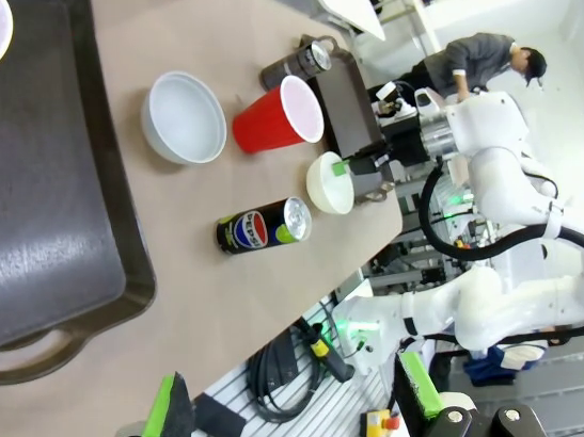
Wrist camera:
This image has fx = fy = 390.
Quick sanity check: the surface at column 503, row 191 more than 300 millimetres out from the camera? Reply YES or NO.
YES
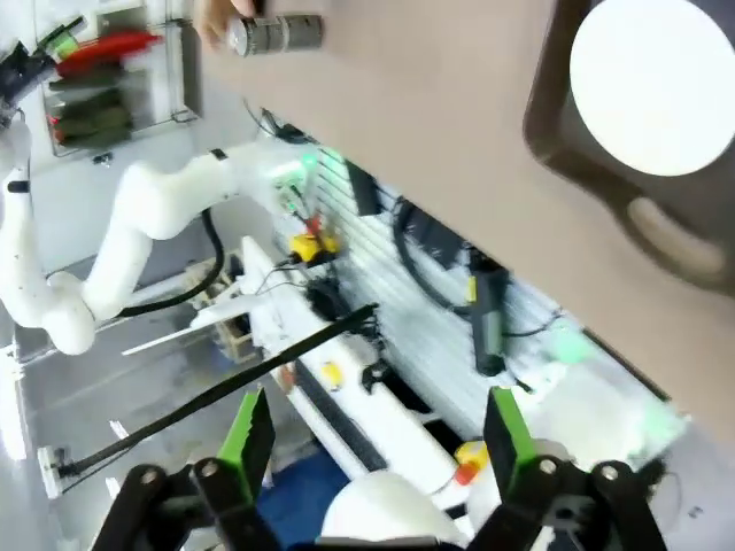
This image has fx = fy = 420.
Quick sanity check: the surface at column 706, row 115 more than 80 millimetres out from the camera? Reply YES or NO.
YES
